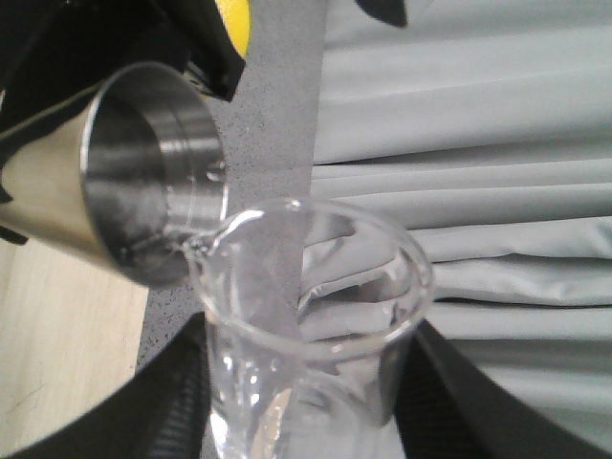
- From where this photo was taken, how far away is the spot at (479, 112)?
- It's 60.0cm away.
- what depth is the spot at (149, 407) at
- That's 7.4cm.
- Check whether the spot at (375, 104) lies at a greater depth than the spot at (364, 419).
- Yes.
- Can you tell if the spot at (103, 57) is more than 7cm away from the camera?
- Yes.
- Where along the depth axis is the spot at (34, 196), counting from the camera?
- Maybe 9.2cm.
- If I'm looking through this camera, how far away is the spot at (428, 25)?
- It's about 68.1cm away.
